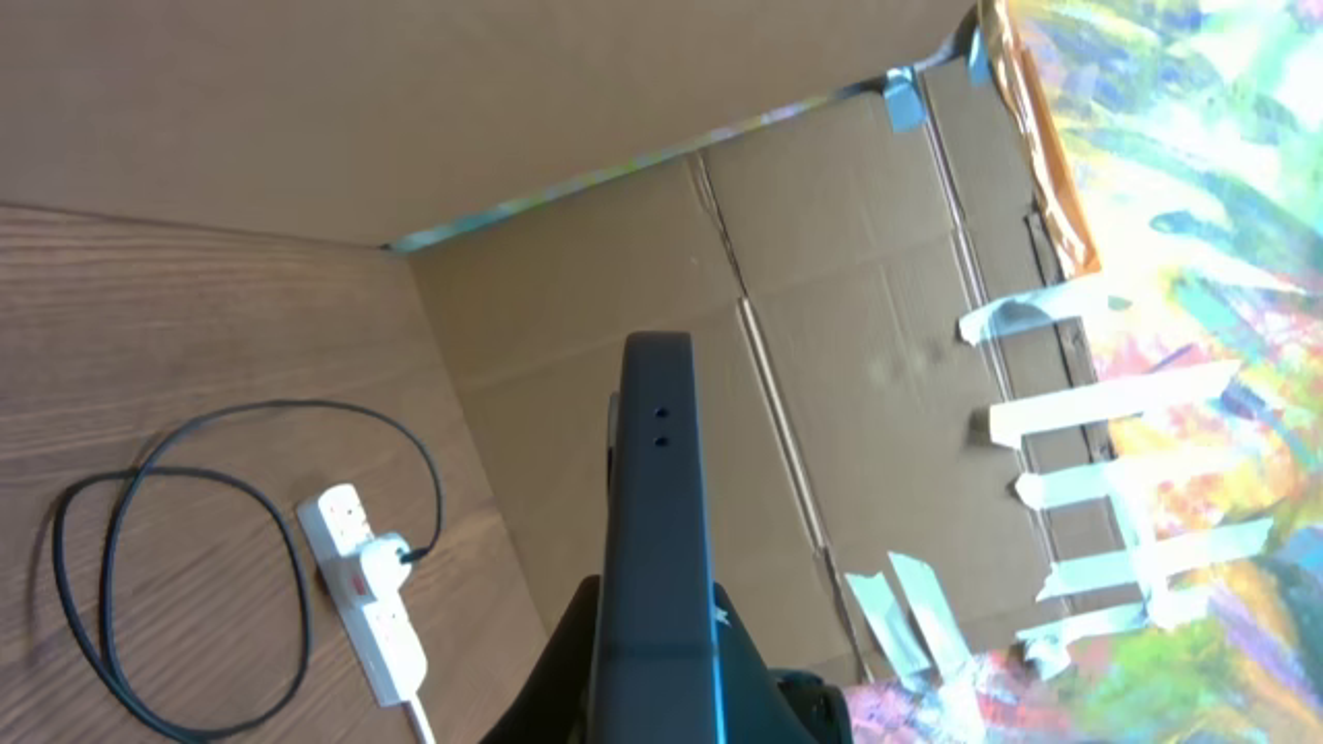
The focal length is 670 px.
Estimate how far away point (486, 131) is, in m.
0.619
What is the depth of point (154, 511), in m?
0.458
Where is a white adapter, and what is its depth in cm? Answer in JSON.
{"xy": [364, 571], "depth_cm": 57.8}
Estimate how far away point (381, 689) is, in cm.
61.1
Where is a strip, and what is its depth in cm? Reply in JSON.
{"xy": [1127, 395], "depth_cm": 91.5}
